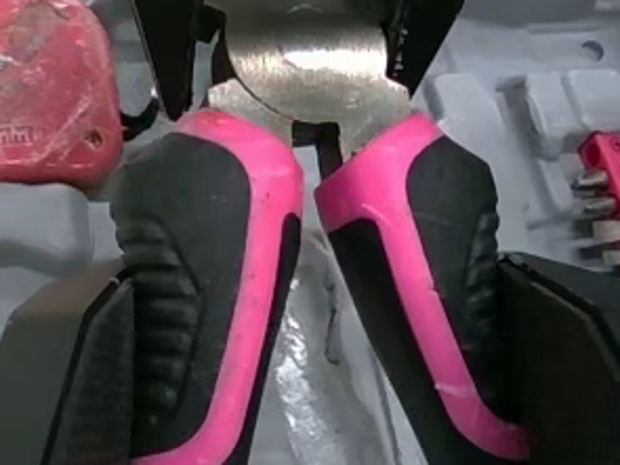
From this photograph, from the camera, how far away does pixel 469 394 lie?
0.087 m

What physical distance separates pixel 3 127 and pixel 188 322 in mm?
124

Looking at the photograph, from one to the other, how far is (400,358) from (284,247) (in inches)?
0.69

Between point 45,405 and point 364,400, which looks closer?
point 45,405

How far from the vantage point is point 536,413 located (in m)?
0.089

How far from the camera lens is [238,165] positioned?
9.1cm

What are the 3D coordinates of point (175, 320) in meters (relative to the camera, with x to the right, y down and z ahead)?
(-0.014, 0.009, 0.085)

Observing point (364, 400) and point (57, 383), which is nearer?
point (57, 383)

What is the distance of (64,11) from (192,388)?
14.8 centimetres

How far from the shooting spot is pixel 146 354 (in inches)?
3.31

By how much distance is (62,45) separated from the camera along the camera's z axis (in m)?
0.200

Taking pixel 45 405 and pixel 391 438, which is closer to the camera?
pixel 45 405

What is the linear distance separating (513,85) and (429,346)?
165 mm

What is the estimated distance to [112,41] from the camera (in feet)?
0.715

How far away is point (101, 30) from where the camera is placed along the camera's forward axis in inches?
8.15

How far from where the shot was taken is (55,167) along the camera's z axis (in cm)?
19.0

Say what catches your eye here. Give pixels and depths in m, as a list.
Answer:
- pink-handled pliers (291, 108): 0.099 m

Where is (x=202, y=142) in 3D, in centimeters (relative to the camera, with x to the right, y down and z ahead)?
(-1.2, -1.0, 9.1)
